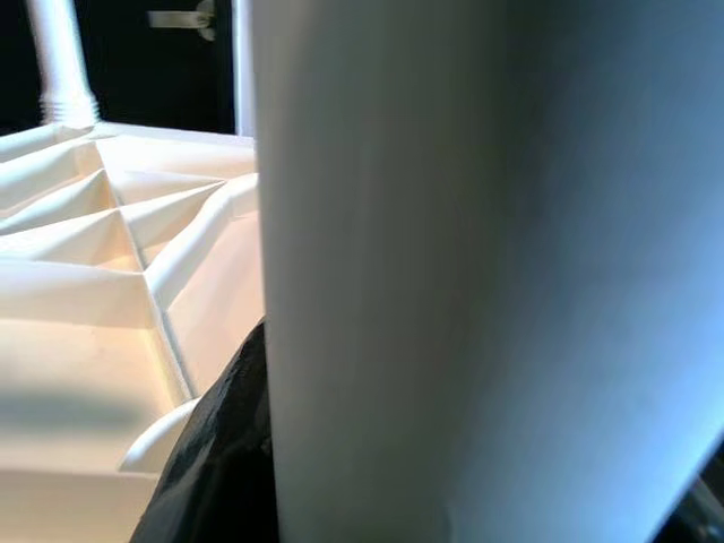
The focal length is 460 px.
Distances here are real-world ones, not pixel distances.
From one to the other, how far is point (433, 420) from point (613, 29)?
47mm

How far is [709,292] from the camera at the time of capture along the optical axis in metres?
0.050

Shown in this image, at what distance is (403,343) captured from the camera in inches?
2.20

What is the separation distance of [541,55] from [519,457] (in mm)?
48

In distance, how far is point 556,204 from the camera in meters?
0.048

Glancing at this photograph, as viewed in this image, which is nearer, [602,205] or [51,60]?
[602,205]

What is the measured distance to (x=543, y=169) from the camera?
46 mm

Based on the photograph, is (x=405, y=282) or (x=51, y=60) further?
(x=51, y=60)

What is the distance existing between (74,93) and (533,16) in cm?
55.3

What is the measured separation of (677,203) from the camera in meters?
0.047

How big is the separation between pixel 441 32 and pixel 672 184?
0.028 metres

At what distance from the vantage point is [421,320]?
0.054m

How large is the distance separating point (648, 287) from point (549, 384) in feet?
0.052

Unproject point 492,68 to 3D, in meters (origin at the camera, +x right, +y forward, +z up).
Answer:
(0.013, 0.044, 0.019)

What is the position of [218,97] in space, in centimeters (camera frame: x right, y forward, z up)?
(-22.4, 72.3, 26.9)

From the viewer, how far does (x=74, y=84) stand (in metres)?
0.471

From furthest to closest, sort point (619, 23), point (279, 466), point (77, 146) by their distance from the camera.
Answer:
1. point (77, 146)
2. point (279, 466)
3. point (619, 23)

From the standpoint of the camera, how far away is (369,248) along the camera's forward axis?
0.053m

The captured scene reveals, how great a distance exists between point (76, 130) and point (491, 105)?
508 mm

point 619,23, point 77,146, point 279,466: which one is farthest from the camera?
point 77,146

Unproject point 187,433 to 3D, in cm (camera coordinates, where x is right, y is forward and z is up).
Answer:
(-2.5, 6.6, -2.4)

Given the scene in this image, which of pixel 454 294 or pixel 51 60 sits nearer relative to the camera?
pixel 454 294

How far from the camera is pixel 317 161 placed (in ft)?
0.172
